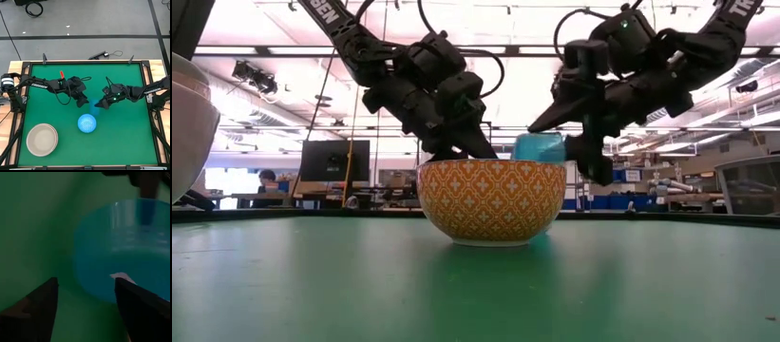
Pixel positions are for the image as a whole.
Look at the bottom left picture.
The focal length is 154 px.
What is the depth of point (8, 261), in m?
0.152
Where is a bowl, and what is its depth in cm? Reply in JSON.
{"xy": [135, 252], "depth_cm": 11.0}
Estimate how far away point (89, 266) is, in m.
0.124
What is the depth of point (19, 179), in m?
0.188
